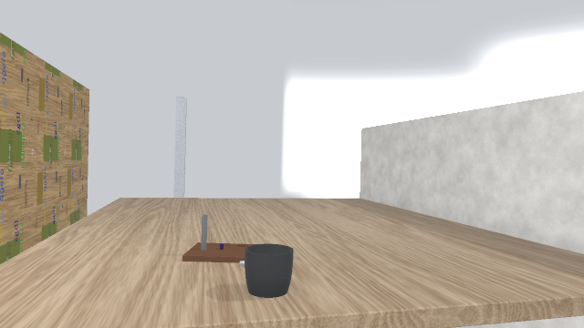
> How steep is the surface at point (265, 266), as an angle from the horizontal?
88 deg
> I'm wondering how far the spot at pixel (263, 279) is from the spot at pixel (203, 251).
241 mm
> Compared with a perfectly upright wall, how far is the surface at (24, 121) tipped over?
0 deg
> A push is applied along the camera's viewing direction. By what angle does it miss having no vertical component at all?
1 deg
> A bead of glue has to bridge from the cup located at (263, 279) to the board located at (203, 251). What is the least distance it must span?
109 mm
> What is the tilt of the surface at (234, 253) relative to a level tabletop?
2 deg
